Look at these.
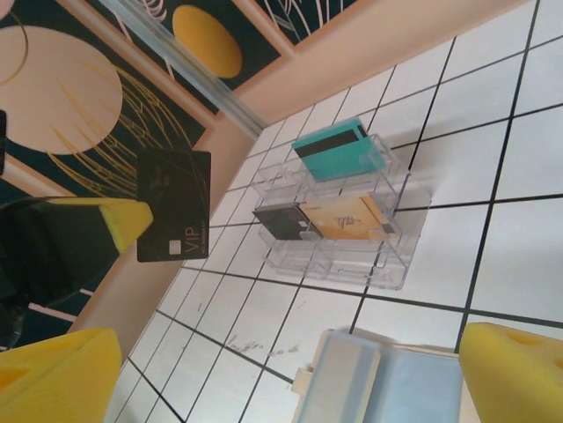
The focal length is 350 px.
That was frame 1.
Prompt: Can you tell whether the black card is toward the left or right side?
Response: Left

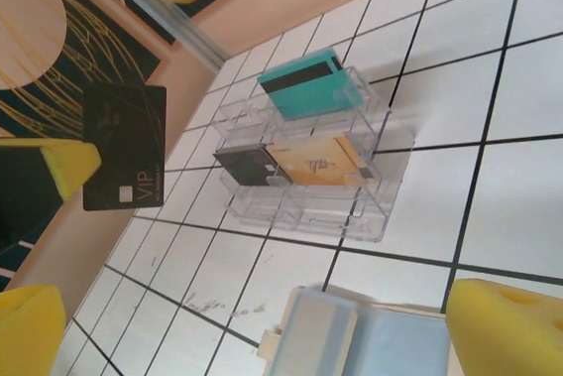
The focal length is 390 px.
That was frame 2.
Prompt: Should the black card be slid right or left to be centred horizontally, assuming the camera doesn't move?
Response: Right

